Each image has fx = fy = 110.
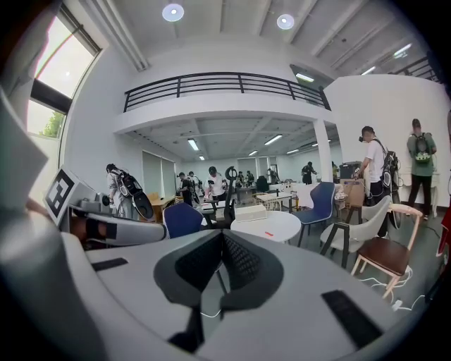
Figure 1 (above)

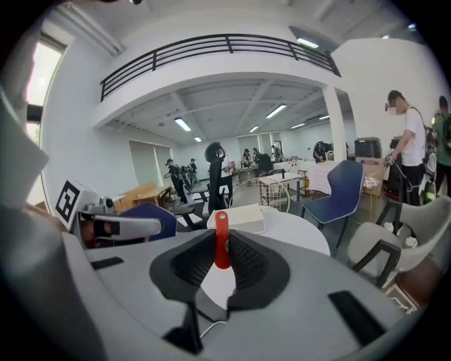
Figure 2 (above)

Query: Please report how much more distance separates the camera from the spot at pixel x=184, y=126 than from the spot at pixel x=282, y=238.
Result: 2.93 meters.
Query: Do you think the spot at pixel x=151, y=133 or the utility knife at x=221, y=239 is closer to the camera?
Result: The utility knife at x=221, y=239.
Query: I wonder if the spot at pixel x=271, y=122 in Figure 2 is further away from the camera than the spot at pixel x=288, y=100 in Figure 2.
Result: Yes.
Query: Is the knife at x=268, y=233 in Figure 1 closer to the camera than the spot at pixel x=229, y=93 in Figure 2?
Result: Yes.
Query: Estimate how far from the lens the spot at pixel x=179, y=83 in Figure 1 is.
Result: 1.99 meters.
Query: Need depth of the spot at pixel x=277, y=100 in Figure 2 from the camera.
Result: 2.55 meters.
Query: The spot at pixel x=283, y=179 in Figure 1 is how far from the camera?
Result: 4.95 meters.
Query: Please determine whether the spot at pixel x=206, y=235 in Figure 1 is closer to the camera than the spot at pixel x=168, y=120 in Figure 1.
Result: Yes.
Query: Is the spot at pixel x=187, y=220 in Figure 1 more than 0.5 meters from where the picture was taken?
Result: Yes.
